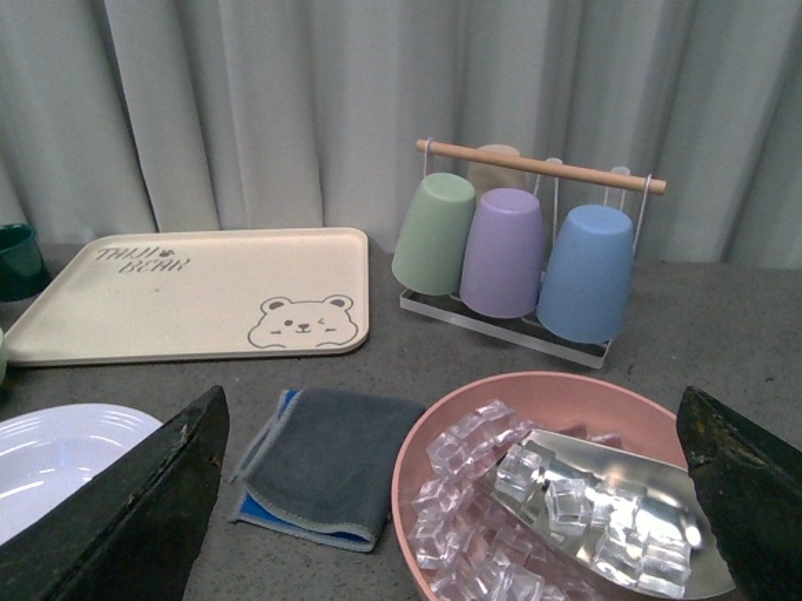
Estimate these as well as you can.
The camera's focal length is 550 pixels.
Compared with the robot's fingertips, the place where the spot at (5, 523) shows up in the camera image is lower.
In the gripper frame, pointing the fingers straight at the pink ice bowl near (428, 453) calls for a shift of 1.3 cm right and 21.4 cm down.
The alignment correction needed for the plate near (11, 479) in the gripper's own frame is 29.9 cm left and 26.7 cm down.
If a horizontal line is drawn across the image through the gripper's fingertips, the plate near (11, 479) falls below it.
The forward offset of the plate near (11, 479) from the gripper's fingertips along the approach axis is 20.1 cm.
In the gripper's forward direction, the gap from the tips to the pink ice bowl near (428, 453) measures 18.1 cm.
